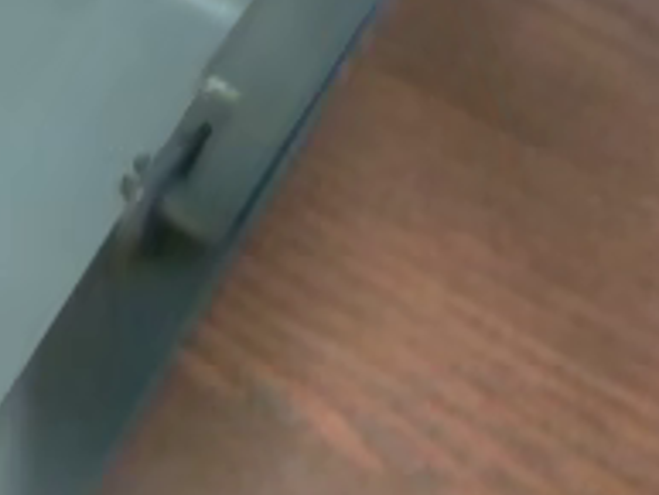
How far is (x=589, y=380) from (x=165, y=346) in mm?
304

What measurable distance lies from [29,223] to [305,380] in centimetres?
12.2

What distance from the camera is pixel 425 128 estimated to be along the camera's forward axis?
1.494 ft

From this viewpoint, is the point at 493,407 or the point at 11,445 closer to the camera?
the point at 11,445

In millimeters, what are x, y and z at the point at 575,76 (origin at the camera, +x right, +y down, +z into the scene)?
(100, -71, 463)

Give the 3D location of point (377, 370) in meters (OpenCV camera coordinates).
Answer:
(0.017, 0.045, 0.433)

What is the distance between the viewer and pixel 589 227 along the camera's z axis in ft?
1.47

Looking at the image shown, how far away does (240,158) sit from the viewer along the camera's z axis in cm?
15.6

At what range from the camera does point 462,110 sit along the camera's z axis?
0.46 metres

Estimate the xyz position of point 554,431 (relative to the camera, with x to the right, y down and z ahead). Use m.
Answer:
(0.081, 0.066, 0.431)

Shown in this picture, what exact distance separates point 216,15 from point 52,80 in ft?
0.23

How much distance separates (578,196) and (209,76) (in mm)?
315

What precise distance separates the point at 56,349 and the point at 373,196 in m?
0.30

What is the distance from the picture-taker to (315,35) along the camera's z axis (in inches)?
6.38

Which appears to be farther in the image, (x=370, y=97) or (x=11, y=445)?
(x=370, y=97)

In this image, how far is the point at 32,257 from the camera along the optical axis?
1.378ft

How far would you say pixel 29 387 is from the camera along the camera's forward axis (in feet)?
0.51

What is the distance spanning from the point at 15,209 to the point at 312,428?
140mm

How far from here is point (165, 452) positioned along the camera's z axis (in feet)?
1.39

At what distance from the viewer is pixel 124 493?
41.8 cm
